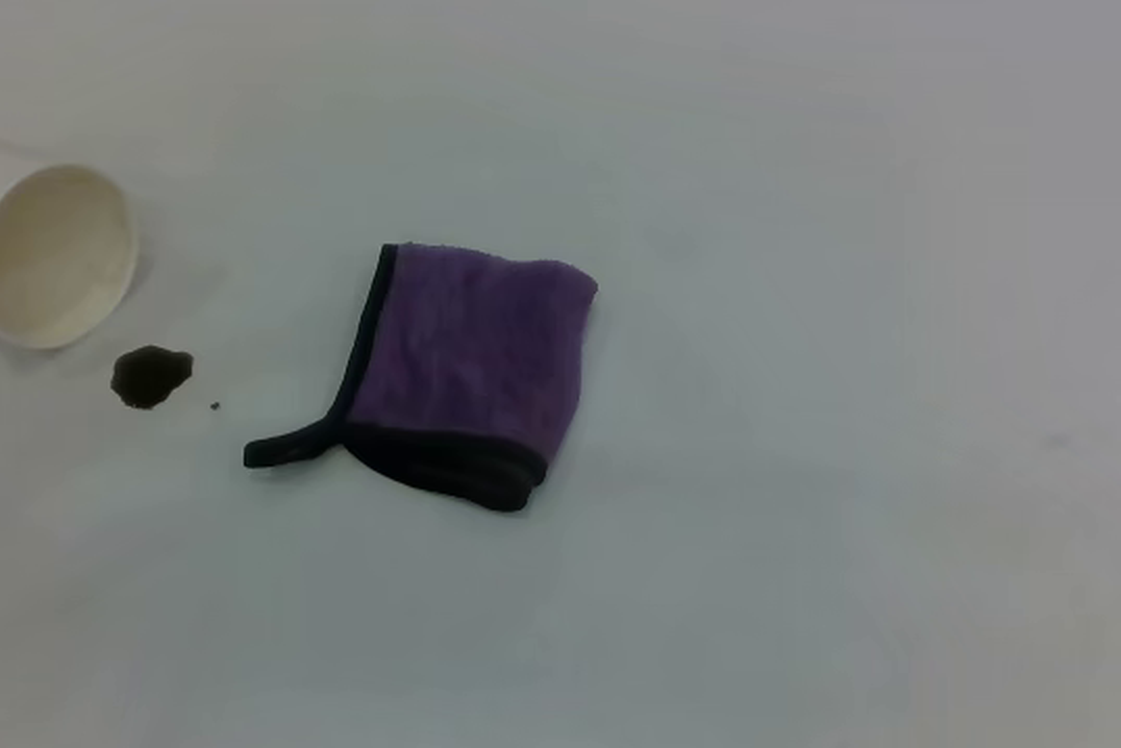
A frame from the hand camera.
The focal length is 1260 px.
**Question:** Is the stain small enough across to fit a 2 centimetres opening? Return a boolean.
**Answer:** false

**Question:** Camera-to-stain range? Give it in centimetres. No need to be exact.
**Answer:** 61

**Question:** What is the Euclidean distance between the rag @ (x=467, y=374) and the cup @ (x=17, y=246)? Give it in centimetres. No need to be exact.
**Answer:** 22

**Question:** Can you tell how far the rag is from the camera? Give it in centimetres. No need to be exact.
**Answer:** 58

**Question:** What's the camera's distance to the cup? Give it in centimetres. No need to be exact.
**Answer:** 60

